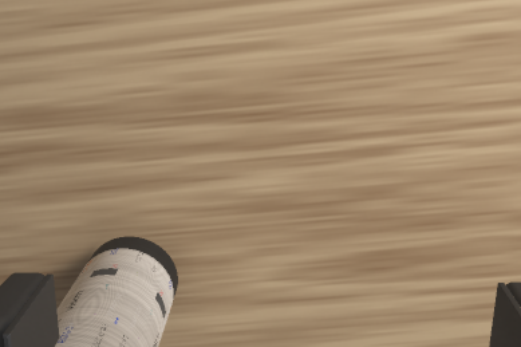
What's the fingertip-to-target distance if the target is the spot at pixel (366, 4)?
20.4cm

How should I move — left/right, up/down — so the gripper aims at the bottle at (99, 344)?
left 7.9cm; down 8.2cm

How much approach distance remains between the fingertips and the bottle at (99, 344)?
9.2cm

